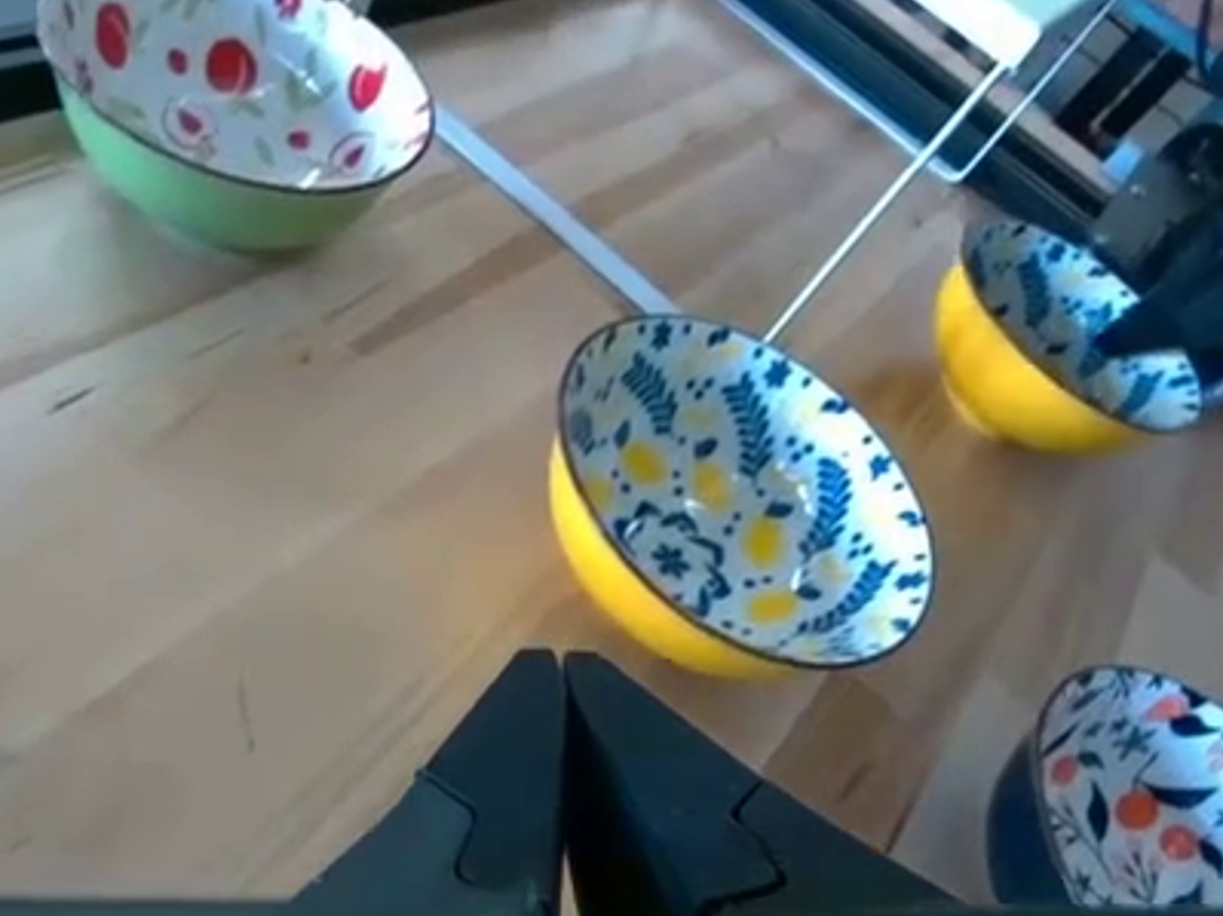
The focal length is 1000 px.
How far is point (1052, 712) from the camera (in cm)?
27.7
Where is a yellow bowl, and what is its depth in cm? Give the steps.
Location: (1031, 295)
Opposite edges: (940, 294), (1195, 421)
Size in pixels = √((1195 − 940)² + (421 − 294)²) = 285 px
Real size ≈ 12.4 cm
Depth = focal length × real size ÷ size in pixels = 1000 × 12.4 ÷ 285 = 43.5 cm
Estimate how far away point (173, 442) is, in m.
0.28
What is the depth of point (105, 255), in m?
0.31
